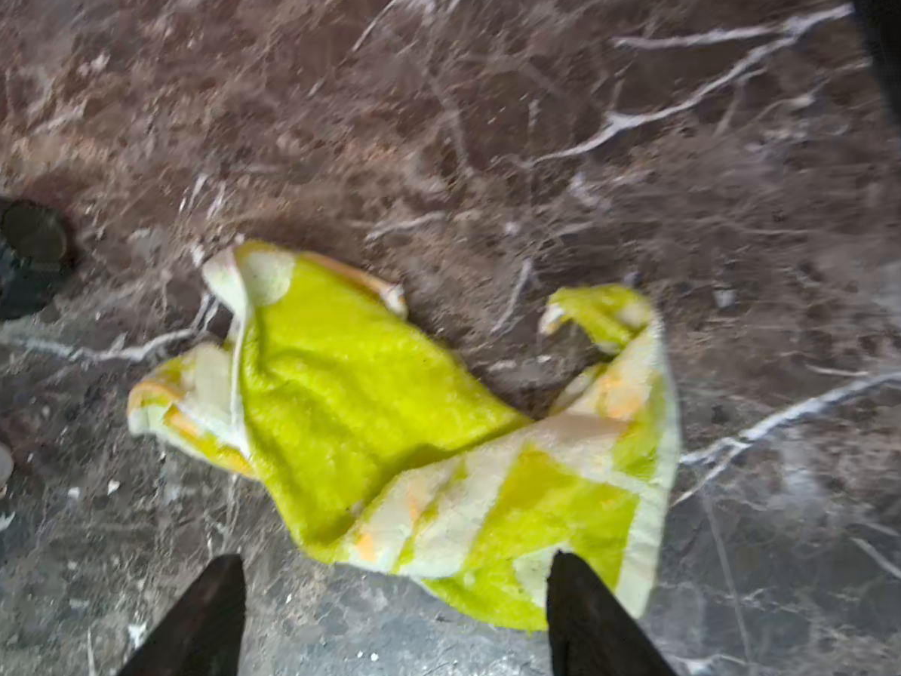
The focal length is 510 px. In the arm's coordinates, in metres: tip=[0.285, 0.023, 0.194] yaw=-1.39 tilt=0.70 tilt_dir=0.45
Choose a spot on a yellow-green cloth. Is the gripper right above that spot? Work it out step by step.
Yellow-green cloth: at (414, 480)
Spot straight below the gripper: (464, 471)
Offset right in the image ≈ -0.025 m
Offset up in the image ≈ -0.006 m
Image right, in the arm's axes = (cos(yaw), sin(yaw)) = (cos(-1.39), sin(-1.39)) = (0.180, -0.984)
Image up, in the arm's axes = (-sin(yaw), cos(yaw)) = (0.984, 0.180)
Move = offset right × image right + offset up × image up = -0.025 × (0.180, -0.984) + (-0.006) × (0.984, 0.180) = (-0.010, 0.024) m
New position = tip + move = (0.285, 0.023) + (-0.010, 0.024) = (0.275, 0.047) m
Length of the move = √((-0.010)² + 0.024²) = 0.026 m
Lined up (within 0.02 m)? 0.026 ≥ 0.02, so no
